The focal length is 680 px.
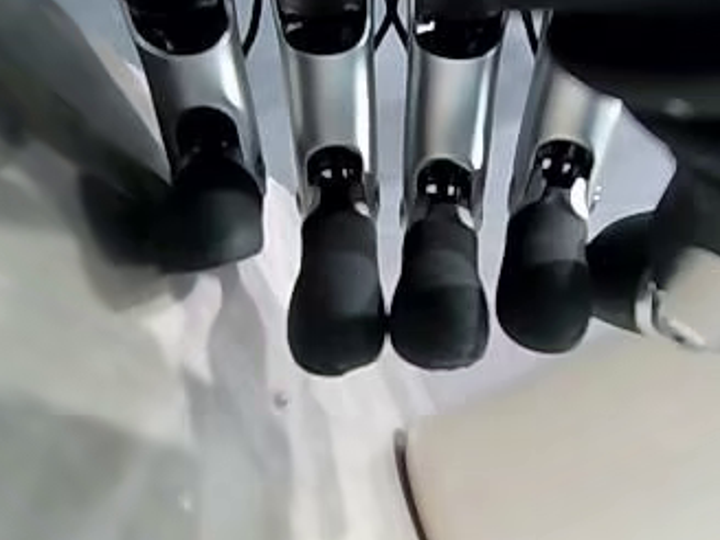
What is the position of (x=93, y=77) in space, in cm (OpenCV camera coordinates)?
(-4.7, -3.4, 12.7)

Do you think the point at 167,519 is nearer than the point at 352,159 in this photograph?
Yes

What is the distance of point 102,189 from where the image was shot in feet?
0.349

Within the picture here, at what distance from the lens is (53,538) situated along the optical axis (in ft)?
0.209

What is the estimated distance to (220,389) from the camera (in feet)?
0.372

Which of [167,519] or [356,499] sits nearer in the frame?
[167,519]

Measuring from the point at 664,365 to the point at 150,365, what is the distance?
131 millimetres

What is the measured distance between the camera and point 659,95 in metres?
0.066

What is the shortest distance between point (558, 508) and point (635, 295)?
0.080m

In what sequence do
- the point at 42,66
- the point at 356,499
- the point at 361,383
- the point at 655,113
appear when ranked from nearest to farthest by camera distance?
the point at 655,113, the point at 42,66, the point at 356,499, the point at 361,383

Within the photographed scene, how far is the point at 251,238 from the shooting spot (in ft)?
0.380

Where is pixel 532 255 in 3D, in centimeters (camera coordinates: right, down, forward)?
(3.1, -0.3, 12.2)

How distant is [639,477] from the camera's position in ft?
0.545

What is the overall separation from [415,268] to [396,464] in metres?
0.102

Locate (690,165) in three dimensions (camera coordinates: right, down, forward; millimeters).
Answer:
(38, -12, 78)

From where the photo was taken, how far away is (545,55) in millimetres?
118

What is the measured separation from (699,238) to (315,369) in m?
0.067

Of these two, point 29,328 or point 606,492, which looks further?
point 606,492

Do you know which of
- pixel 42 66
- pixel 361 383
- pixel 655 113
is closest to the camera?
pixel 655 113

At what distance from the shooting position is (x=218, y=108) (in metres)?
0.116

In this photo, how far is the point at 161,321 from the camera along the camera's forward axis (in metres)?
0.105

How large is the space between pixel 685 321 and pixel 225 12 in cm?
8.9

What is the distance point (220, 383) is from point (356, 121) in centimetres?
5.4
